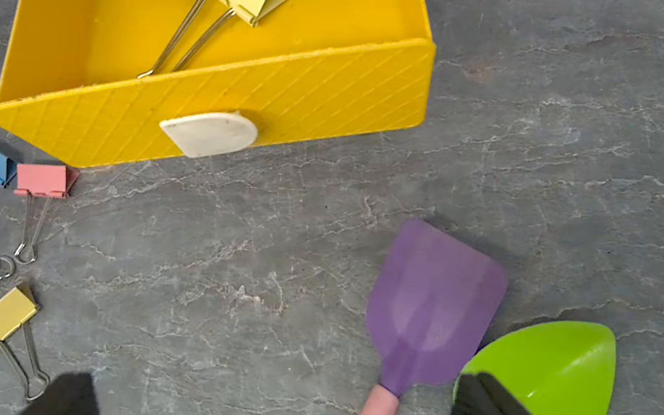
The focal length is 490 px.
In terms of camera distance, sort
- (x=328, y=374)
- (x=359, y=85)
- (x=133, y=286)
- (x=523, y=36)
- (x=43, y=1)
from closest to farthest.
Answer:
1. (x=359, y=85)
2. (x=43, y=1)
3. (x=328, y=374)
4. (x=133, y=286)
5. (x=523, y=36)

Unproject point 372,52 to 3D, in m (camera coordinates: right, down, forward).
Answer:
(0.014, -0.053, 0.175)

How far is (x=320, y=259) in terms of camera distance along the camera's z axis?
37.0 cm

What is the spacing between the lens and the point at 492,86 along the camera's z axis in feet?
1.32

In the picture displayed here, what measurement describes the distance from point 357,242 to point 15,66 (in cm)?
25.0

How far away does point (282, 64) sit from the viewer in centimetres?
17.7

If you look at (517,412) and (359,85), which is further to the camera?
(359,85)

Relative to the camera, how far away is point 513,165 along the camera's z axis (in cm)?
38.1

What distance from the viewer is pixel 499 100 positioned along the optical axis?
39.7cm

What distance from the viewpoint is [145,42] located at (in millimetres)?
246

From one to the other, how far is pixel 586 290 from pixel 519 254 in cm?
4.2

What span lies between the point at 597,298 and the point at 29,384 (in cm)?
40.1

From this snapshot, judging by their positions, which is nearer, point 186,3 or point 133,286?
point 186,3

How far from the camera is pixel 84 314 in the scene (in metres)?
0.37

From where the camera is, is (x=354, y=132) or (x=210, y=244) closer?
(x=354, y=132)

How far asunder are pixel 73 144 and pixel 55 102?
3.4 centimetres

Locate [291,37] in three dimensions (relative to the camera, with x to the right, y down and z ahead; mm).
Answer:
(-22, -83, 243)

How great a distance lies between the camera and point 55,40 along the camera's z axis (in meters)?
0.23

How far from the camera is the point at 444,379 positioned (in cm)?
33.2

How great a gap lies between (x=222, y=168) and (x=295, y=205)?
70 mm

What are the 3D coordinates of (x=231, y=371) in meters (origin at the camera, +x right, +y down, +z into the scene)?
(-0.073, 0.103, 0.352)

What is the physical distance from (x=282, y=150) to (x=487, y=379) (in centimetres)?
31.8

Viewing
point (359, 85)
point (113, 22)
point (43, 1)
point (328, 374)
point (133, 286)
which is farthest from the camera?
point (133, 286)
